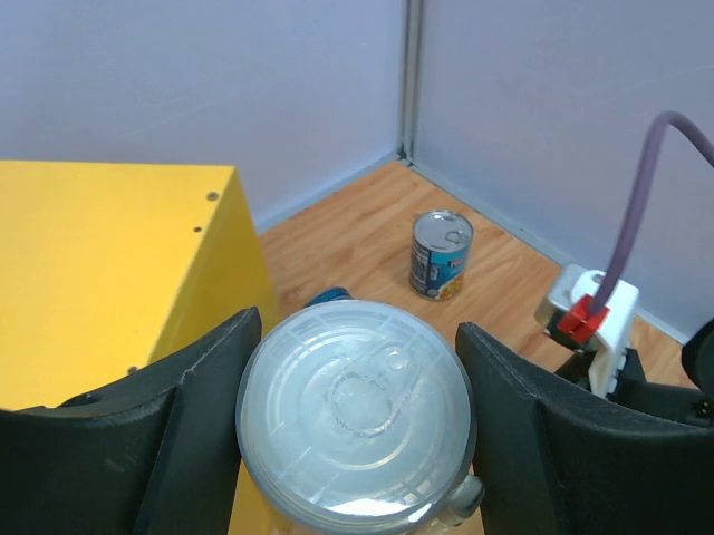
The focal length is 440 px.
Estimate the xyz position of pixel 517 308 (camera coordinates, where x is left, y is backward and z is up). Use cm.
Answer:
(-23.2, -66.0, -5.6)

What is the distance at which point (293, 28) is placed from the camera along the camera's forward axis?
632 millimetres

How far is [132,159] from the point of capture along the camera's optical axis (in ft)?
1.924

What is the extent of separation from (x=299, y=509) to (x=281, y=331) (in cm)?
4.6

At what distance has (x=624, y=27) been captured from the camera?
52.8cm

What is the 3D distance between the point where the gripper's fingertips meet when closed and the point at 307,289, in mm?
551

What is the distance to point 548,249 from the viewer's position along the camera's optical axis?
76.7 centimetres

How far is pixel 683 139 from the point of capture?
1.769 ft

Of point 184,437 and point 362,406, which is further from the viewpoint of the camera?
point 362,406

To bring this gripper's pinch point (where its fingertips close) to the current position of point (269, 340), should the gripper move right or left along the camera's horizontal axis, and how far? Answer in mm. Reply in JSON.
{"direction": "left", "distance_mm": 26}

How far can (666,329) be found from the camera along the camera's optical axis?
654 millimetres

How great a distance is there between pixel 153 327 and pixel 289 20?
0.548 m

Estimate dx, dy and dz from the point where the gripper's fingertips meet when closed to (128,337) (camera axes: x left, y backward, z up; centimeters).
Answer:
(12.5, -8.3, -1.7)

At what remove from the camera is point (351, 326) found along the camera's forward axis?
128 millimetres

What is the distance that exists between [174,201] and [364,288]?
0.420m

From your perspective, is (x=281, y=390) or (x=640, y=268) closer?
(x=281, y=390)

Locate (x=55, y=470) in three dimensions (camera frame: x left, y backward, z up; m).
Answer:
(0.037, -0.051, -0.024)

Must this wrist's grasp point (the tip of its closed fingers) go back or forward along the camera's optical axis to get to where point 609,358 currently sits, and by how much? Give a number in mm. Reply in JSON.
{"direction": "forward", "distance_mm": 90}

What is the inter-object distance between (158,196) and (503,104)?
599 mm

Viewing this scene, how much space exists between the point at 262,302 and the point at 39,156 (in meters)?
0.349

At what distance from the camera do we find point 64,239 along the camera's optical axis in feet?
0.920

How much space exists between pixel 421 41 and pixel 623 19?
34.4 centimetres

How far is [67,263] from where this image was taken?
267mm

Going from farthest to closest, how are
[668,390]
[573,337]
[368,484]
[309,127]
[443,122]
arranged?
[443,122]
[309,127]
[668,390]
[573,337]
[368,484]

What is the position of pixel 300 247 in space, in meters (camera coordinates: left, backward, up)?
(0.108, -0.750, 0.040)

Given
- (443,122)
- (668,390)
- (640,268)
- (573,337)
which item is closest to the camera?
(573,337)
